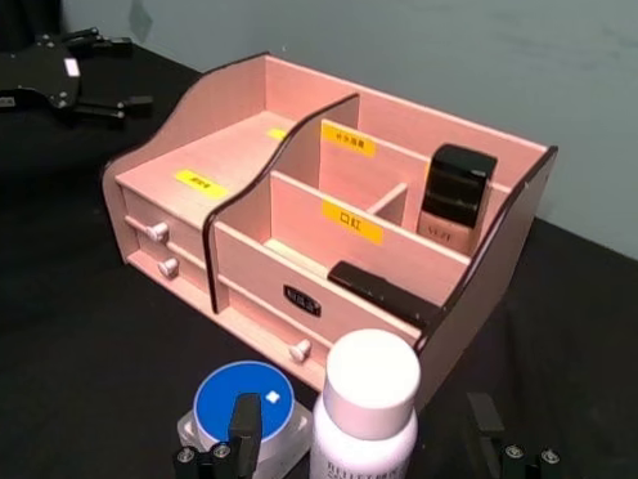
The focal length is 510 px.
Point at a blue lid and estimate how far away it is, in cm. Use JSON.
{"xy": [247, 376], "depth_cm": 28.8}
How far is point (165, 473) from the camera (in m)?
0.297
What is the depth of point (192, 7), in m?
0.745
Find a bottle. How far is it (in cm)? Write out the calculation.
Pixel: (364, 421)
Opposite edges: (312, 421), (416, 428)
Apparent span = √((416 − 312)² + (428 − 421)²) = 104 px
True span ≈ 4.1 cm
Depth = focal length × true span / apparent span = 510 × 4.1 / 104 = 20.1 cm
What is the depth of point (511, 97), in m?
0.503
